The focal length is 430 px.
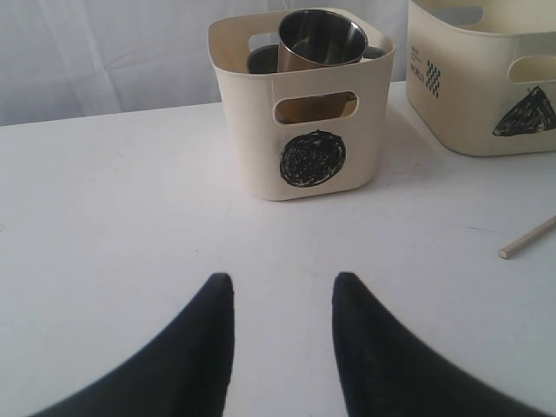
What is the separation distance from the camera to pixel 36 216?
46.1cm

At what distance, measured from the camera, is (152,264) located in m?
0.39

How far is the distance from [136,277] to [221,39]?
31.5 cm

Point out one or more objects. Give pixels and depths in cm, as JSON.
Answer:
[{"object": "circle bin", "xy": [300, 113], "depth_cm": 40.2}]

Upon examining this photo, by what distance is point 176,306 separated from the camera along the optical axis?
0.10 meters

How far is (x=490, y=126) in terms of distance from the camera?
0.47 m

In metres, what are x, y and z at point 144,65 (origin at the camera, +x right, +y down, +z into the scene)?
(-0.219, -0.205, 0.714)

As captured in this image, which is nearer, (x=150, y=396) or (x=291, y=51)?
(x=150, y=396)

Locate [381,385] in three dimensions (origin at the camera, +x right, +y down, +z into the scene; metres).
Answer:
(0.022, 0.041, 0.090)

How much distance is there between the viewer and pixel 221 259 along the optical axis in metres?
0.39

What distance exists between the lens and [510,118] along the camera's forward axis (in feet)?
1.53

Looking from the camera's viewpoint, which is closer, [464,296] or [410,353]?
[410,353]

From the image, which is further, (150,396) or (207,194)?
(207,194)

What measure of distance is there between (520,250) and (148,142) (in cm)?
47.0

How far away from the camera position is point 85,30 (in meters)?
0.68

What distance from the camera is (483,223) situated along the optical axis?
1.329 ft

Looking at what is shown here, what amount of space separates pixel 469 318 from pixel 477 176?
209 mm

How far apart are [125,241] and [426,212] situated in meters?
0.29
